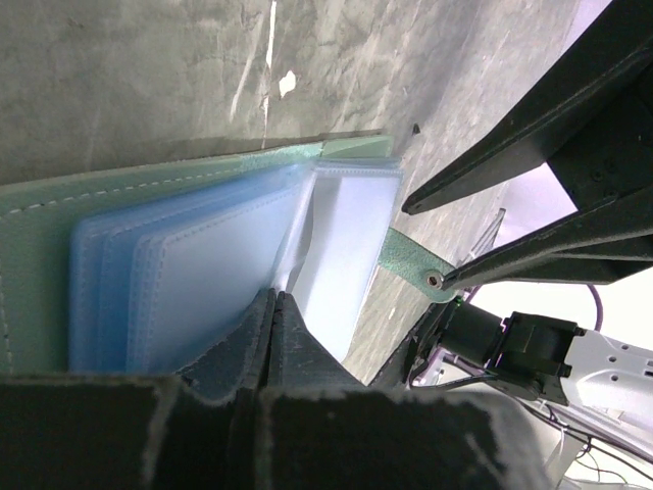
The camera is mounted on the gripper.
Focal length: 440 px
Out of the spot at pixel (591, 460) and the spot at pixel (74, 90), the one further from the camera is the spot at pixel (591, 460).
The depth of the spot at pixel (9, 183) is 6.6 cm.
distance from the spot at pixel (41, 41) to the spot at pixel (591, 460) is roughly 103.3 cm
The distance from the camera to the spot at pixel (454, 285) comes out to 17.6 cm.
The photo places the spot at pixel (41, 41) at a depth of 6.2 cm.
